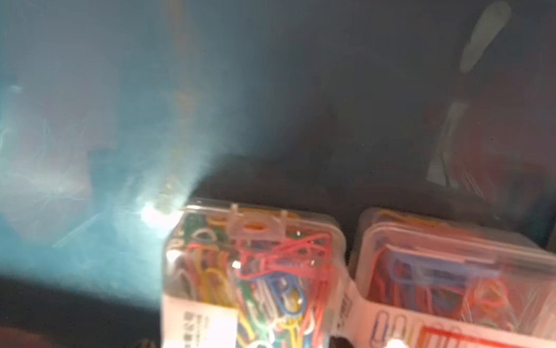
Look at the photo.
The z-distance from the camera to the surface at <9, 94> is eleven centimetres.
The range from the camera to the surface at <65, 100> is eleven centimetres.
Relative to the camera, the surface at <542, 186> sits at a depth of eleven centimetres.
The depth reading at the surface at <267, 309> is ten centimetres.
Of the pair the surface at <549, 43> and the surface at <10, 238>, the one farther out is the surface at <10, 238>.
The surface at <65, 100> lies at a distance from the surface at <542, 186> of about fifteen centimetres.
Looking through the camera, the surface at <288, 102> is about eleven centimetres away.
